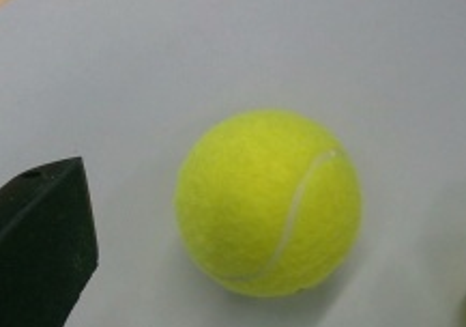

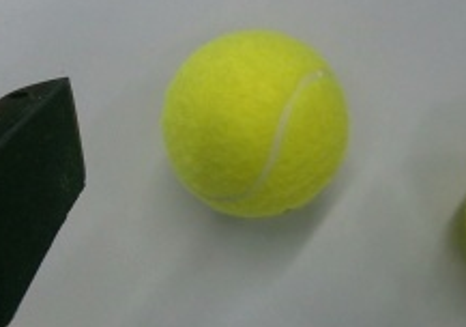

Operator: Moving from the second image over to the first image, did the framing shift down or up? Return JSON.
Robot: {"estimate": "up"}
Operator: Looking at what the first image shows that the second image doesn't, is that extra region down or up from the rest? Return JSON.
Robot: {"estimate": "up"}
